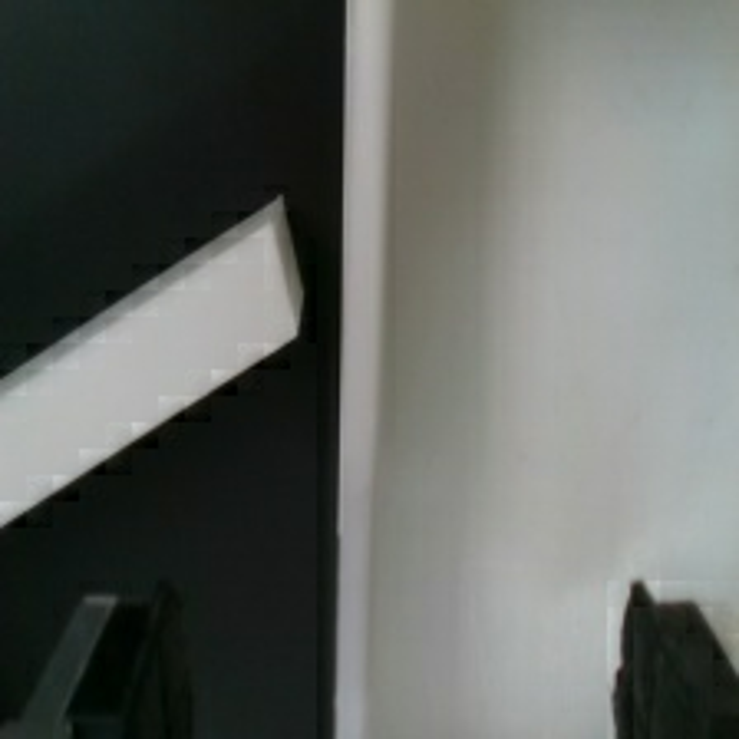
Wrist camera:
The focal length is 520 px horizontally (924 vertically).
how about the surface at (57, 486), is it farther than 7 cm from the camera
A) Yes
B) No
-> A) Yes
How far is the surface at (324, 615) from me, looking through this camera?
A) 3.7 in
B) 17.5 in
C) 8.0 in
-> C) 8.0 in
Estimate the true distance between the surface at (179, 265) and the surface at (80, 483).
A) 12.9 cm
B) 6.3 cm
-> B) 6.3 cm
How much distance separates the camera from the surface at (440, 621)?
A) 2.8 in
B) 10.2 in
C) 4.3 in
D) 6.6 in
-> D) 6.6 in
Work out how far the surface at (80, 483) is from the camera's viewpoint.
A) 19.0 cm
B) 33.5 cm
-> A) 19.0 cm
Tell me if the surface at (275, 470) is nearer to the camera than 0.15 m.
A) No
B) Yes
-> A) No
